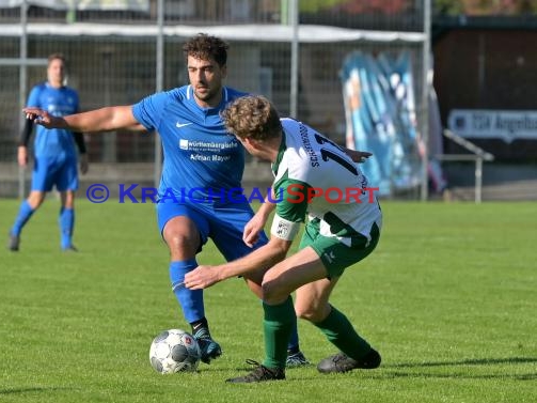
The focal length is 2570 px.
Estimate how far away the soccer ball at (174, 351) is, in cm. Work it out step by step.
Endpoints: (148, 352), (200, 352)
True span ~ 30.9 cm
Apparent span = 200 - 148 = 52 px
Distance = focal length * true span / apparent span = 2570 * 30.9 / 52 = 1527.2 cm
